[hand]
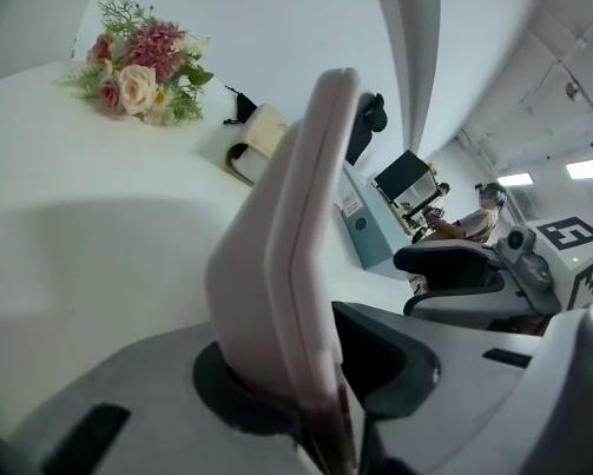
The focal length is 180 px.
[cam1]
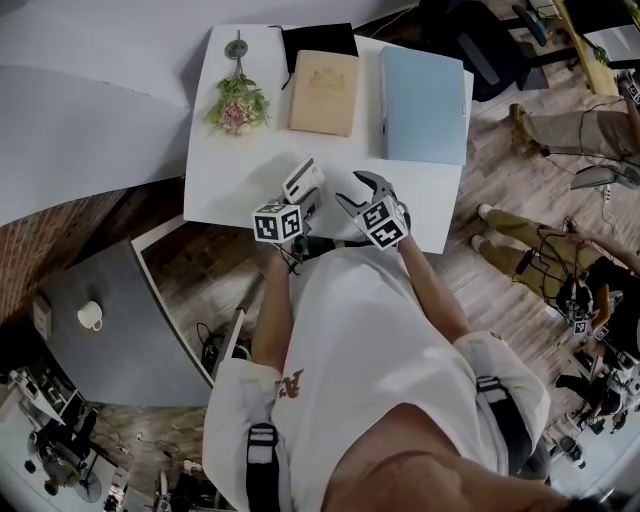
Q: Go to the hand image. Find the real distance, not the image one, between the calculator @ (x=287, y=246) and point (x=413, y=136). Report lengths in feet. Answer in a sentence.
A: distance from the calculator @ (x=287, y=246) to point (x=413, y=136) is roughly 8.6 feet
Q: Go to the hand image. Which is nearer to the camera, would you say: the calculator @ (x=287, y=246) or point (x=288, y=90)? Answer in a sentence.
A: The calculator @ (x=287, y=246) and point (x=288, y=90) differ in depth, and the closer of them is the calculator @ (x=287, y=246).
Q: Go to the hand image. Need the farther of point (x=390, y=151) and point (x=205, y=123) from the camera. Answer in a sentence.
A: Seen from the camera, of point (x=390, y=151) and point (x=205, y=123) the further one is point (x=390, y=151).
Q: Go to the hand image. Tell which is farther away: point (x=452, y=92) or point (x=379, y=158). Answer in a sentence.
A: Comparing how far point (x=452, y=92) and point (x=379, y=158) are from the camera, the farther is point (x=379, y=158).
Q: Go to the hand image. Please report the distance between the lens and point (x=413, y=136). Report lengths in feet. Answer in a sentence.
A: Along the camera's viewing axis, point (x=413, y=136) is 5.8 feet out.
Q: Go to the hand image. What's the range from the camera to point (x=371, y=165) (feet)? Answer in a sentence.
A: Point (x=371, y=165) sits 6.9 feet from the camera.
